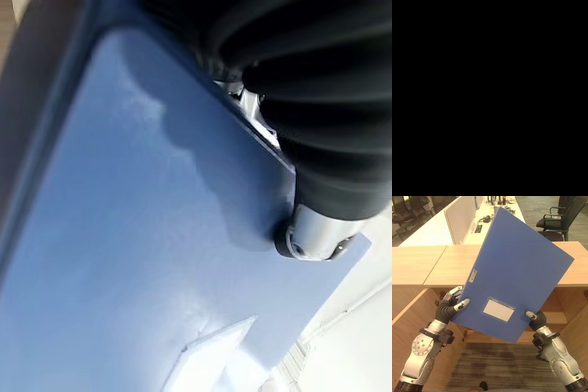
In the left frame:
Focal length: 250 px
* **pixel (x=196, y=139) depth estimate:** 7.5 cm
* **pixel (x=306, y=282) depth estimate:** 15.5 cm
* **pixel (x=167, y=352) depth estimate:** 10.8 cm
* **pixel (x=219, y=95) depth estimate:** 7.4 cm
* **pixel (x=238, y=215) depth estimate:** 9.8 cm
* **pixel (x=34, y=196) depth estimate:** 6.4 cm
